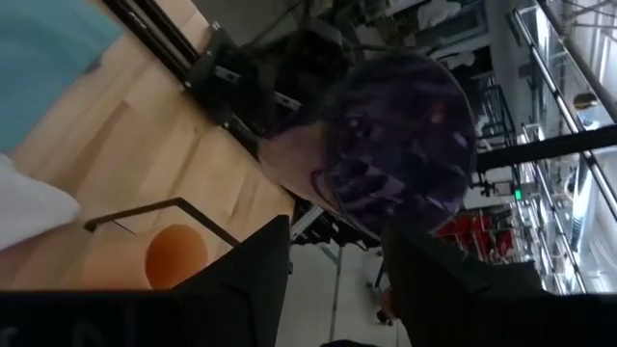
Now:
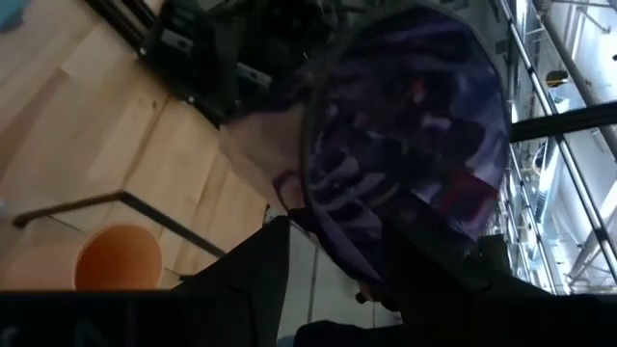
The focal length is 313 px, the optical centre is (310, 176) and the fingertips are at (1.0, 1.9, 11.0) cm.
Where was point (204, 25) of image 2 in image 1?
[249, 62]
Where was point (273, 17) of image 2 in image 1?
[303, 56]
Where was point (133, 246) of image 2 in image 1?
[185, 243]
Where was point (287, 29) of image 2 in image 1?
[313, 64]
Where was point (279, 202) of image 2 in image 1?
[317, 194]
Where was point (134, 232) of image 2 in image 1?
[187, 232]
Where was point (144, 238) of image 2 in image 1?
[194, 238]
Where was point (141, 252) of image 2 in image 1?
[191, 249]
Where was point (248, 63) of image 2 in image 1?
[281, 91]
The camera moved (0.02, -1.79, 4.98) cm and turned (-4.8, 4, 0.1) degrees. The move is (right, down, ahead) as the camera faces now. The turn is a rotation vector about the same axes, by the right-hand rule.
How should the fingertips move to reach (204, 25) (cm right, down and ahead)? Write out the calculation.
Same point in image 1: (249, 62)
Lens distortion: small
Without the rotation = (249, 62) rotated by (4.8, -4, -0.1) degrees = (223, 29)
Parallax in x = 223 − 204 = 19 px
Pixels from centre = 223 − 310 = -87 px
Depth = (focal length × move right − pixels from centre × move ahead) / parallax = (313 × 0.02 − (-87) × 4.98) / 19 = (6.26 − (-433.26)) / 19 = 439.52 / 19 = 23.1 cm
Right of the camera ≈ -7.9 cm
Down from the camera ≈ -11.3 cm
Offset = (right, down, depth) − fingertips = (-7.9, -11.3, 23.1) − (1.0, 1.9, 11.0) = (-8.9, -13.2, 12.1) cm
Would closing now pinch that exact spot? no
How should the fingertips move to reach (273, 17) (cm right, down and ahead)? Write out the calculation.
Same point in image 1: (303, 56)
Lens distortion: small
Without the rotation = (303, 56) rotated by (4.8, -4, -0.1) degrees = (280, 24)
Parallax in x = 280 − 273 = 7 px, too small to triangulate
Depth by eye ≈ 27.5 cm
Right of the camera = (x − centre x) × depth / focal length = (273 − 310) × 27.5 / 313 = -3.3 cm
Down from the camera = (y − centre y) × depth / focal length = (17 − 176) × 27.5 / 313 = -14.0 cm
Offset = (right, down, depth) − fingertips = (-3.3, -14.0, 27.5) − (1.0, 1.9, 11.0) = (-4.3, -15.9, 16.5) cm
Would closing now pinch that exact spot? no
